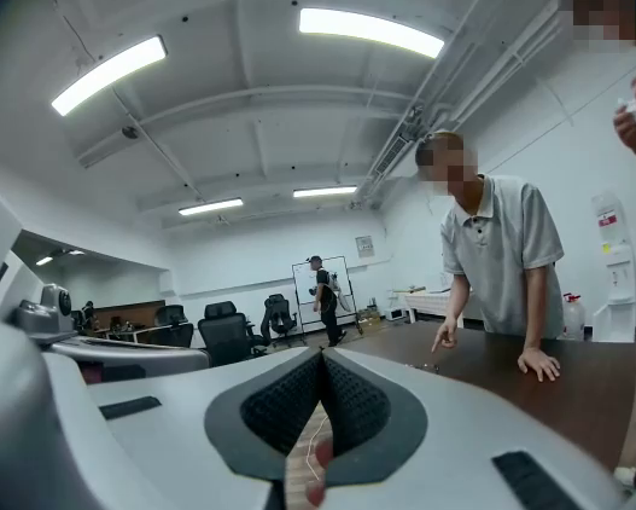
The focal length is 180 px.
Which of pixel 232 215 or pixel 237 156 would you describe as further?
pixel 232 215

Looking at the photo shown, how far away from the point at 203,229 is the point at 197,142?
2.481 m

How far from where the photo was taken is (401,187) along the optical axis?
3711mm

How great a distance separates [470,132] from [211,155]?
12.869 ft

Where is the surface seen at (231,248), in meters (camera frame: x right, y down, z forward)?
(-2.094, -0.167, 4.182)

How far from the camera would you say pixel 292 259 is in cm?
432.1

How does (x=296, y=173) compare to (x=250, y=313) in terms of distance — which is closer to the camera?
(x=296, y=173)

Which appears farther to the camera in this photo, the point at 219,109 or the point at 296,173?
the point at 296,173

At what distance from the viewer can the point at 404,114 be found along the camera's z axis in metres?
1.761

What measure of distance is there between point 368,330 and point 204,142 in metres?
4.477

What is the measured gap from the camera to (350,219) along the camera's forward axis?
4.667 metres

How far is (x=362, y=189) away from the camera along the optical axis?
158.17 inches

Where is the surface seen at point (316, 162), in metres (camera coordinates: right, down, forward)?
(-0.030, -1.756, 3.270)

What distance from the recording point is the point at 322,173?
11.300 feet

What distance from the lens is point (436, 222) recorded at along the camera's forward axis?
2889 mm

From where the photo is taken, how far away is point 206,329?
161.5 cm

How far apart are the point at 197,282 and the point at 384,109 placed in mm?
5064
